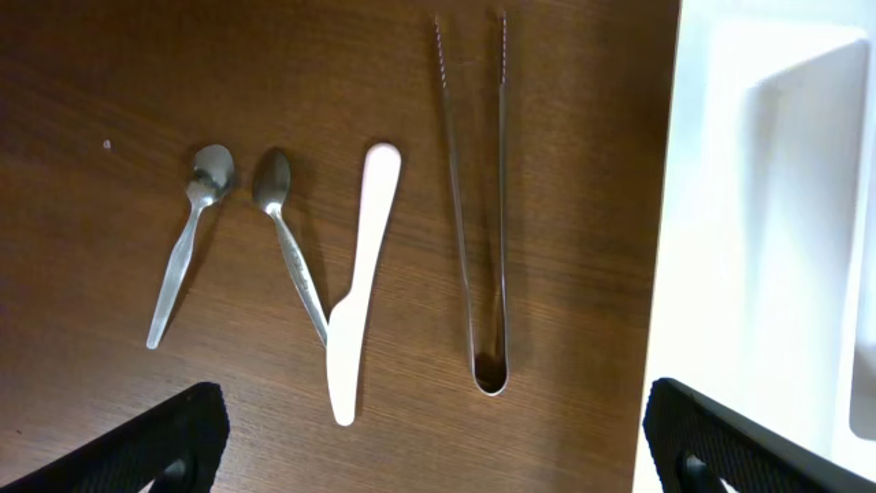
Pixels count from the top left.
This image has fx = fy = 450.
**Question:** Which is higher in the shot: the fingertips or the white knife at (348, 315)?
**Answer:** In the shot, the white knife at (348, 315) appears higher than the fingertips.

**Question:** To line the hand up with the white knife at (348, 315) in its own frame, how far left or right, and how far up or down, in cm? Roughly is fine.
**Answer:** The gripper should go 6 cm left and 9 cm down.

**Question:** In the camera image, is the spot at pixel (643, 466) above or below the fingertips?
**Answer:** In the camera image, the spot at pixel (643, 466) is below the fingertips.

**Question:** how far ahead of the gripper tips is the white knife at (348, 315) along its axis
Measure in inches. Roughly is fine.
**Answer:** I'd say 6 in.

